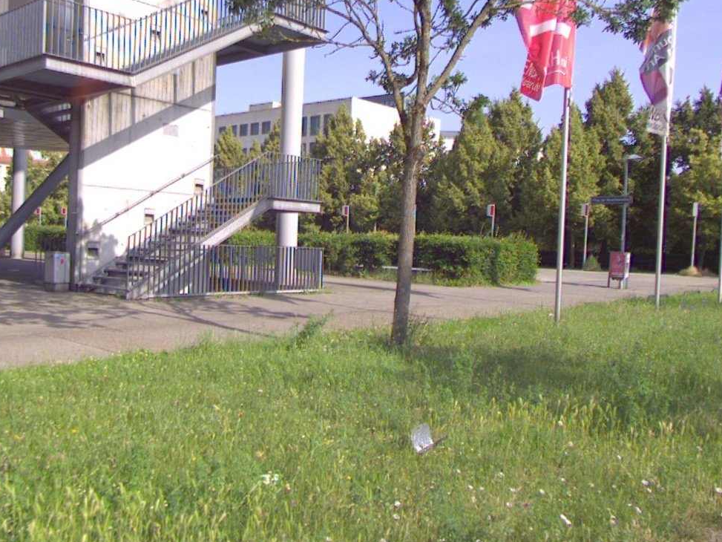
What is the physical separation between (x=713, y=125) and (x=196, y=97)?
4205cm

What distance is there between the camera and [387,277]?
2562 centimetres

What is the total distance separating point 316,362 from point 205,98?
483 inches

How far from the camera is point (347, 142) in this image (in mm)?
67335

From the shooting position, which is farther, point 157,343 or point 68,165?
point 68,165

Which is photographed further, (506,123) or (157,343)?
(506,123)

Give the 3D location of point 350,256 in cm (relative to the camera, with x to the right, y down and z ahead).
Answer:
(-45, -50, 2706)

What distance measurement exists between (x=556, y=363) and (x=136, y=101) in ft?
37.8

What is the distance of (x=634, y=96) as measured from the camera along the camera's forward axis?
5305 centimetres

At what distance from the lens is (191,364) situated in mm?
7204

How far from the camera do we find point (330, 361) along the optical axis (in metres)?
6.94

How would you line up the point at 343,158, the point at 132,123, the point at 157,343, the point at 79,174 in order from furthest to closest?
the point at 343,158 → the point at 132,123 → the point at 79,174 → the point at 157,343

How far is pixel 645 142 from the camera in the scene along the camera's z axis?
51.1 meters

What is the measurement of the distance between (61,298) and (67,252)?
1516 mm

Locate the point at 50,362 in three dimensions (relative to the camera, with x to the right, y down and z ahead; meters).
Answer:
(-2.97, 0.85, 6.71)

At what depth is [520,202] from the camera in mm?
56357

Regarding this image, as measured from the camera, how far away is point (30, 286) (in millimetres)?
16416

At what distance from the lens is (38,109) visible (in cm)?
1593

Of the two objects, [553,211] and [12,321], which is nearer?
[12,321]

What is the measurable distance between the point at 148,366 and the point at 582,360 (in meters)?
4.86

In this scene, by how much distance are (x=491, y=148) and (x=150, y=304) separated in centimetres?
4389

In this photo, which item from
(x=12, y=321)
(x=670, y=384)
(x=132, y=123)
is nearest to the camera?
(x=670, y=384)

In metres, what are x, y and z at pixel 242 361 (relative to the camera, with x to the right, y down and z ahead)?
(-1.18, 0.86, 7.20)
